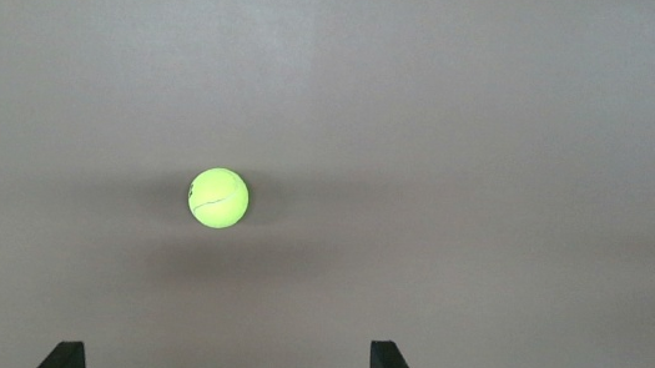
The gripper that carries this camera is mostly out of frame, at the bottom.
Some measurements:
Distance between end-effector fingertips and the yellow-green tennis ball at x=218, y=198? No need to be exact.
Distance is 34 centimetres.

